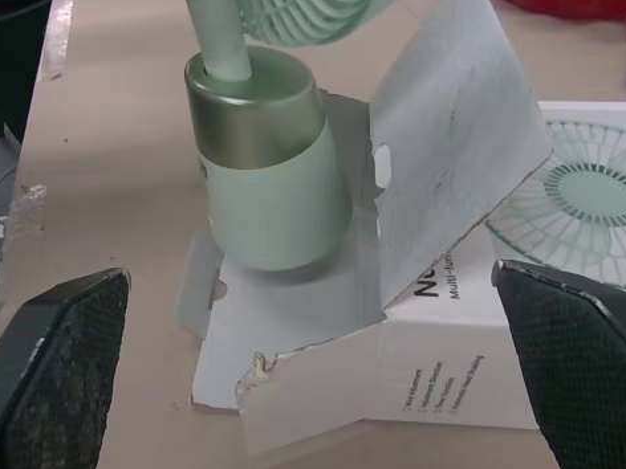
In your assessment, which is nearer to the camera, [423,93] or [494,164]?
[494,164]

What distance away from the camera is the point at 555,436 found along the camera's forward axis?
0.08m

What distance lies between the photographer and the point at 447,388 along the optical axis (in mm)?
220

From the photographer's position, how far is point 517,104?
0.534 ft

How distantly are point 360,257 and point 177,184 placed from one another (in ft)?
0.47

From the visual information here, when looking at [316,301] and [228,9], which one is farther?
[316,301]

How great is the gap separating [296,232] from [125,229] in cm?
13.3

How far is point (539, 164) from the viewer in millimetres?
140

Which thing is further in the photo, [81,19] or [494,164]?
[81,19]

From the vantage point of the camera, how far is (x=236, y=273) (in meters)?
0.31

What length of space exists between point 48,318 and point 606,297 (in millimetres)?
80

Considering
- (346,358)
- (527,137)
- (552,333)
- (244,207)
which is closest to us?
(552,333)

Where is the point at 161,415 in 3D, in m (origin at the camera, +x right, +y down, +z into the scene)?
(-0.073, 0.087, 0.245)

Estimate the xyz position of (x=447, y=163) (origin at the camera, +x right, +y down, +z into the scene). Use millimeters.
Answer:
(47, -25, 187)

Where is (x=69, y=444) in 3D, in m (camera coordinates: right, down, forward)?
(-0.033, 0.029, 0.069)

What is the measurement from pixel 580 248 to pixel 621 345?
0.521 ft

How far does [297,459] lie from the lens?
0.23 m

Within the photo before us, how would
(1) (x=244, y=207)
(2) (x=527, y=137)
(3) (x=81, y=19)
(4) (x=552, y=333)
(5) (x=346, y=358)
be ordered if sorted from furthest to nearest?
(3) (x=81, y=19) → (1) (x=244, y=207) → (5) (x=346, y=358) → (2) (x=527, y=137) → (4) (x=552, y=333)

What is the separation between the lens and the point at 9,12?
3.229ft

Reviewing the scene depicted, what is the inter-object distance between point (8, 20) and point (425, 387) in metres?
1.07

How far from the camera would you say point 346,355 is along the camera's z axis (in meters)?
0.19

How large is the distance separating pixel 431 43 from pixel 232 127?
10.0 centimetres

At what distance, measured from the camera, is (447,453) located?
23.5 cm
